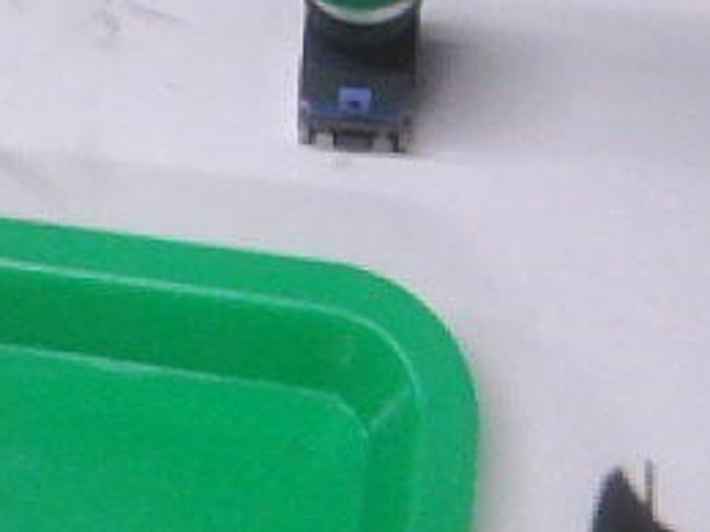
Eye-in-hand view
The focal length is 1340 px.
[INFO] camera depth of the spot at pixel (255, 448): 12.9 in.
[INFO] the spot at pixel (476, 118) camera range: 14.5 in.
[INFO] the spot at pixel (151, 102) depth from viewpoint: 14.4 in.
[INFO] the spot at pixel (255, 448) to the spot at pixel (173, 233) straight line: 2.4 in.
[INFO] depth of the spot at pixel (173, 233): 13.8 in.
[INFO] spatial distance the spot at pixel (151, 173) to the spot at pixel (476, 118): 3.5 in.
